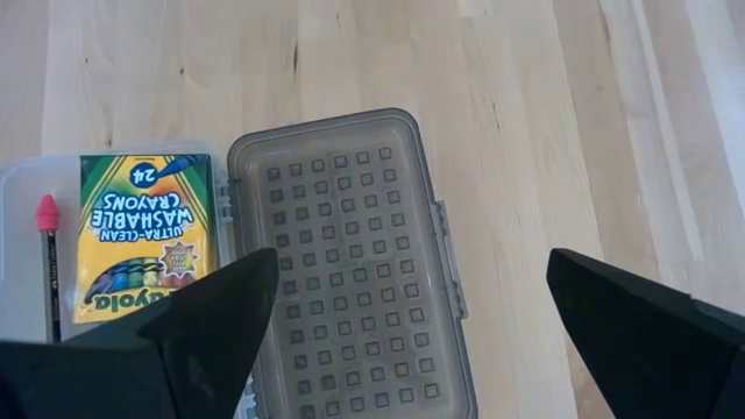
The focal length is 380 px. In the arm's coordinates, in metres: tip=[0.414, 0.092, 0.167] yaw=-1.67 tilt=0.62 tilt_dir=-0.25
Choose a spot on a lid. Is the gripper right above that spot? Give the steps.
Lid: pixel (348, 268)
Spot straight below the gripper: (360, 293)
Error right in the image ≈ -0.009 m
Error up in the image ≈ 0.018 m
Image right, in the arm's axes = (cos(yaw), sin(yaw)) = (cos(-1.67), sin(-1.67)) = (-0.099, -0.995)
Image up, in the arm's axes = (-sin(yaw), cos(yaw)) = (0.995, -0.099)
Move = error right × image right + error up × image up = -0.009 × (-0.099, -0.995) + 0.018 × (0.995, -0.099) = (0.019, 0.007) m
Target = tip + move = (0.414, 0.092) + (0.019, 0.007) = (0.433, 0.099) m
Distance to move = √(0.019² + 0.007²) = 0.02025 m
Lined up (within 0.02 m)? 0.02025 ≥ 0.02, so no
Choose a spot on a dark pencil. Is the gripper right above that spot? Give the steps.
Dark pencil: pixel (49, 274)
Spot straight below the gripper: (360, 293)
Error right in the image ≈ -0.207 m
Error up in the image ≈ 0.011 m
Image right, in the arm's axes = (cos(yaw), sin(yaw)) = (cos(-1.67), sin(-1.67)) = (-0.099, -0.995)
Image up, in the arm's axes = (-sin(yaw), cos(yaw)) = (0.995, -0.099)
Move = error right × image right + error up × image up = -0.207 × (-0.099, -0.995) + 0.011 × (0.995, -0.099) = (0.031, 0.205) m
Target = tip + move = (0.414, 0.092) + (0.031, 0.205) = (0.445, 0.297) m
Distance to move = √(0.031² + 0.205²) = 0.207 m
Lined up (within 0.02 m)? 0.207 ≥ 0.02, so no
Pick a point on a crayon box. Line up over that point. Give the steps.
Crayon box: pixel (147, 233)
Spot straight below the gripper: (360, 293)
Error right in the image ≈ -0.130 m
Error up in the image ≈ 0.032 m
Image right, in the arm's axes = (cos(yaw), sin(yaw)) = (cos(-1.67), sin(-1.67)) = (-0.099, -0.995)
Image up, in the arm's axes = (-sin(yaw), cos(yaw)) = (0.995, -0.099)
Move = error right × image right + error up × image up = -0.130 × (-0.099, -0.995) + 0.032 × (0.995, -0.099) = (0.045, 0.126) m
Target = tip + move = (0.414, 0.092) + (0.045, 0.126) = (0.459, 0.218) m
Distance to move = √(0.045² + 0.126²) = 0.134 m
Already lined up (within 0.02 m)? 0.134 ≥ 0.02, so no
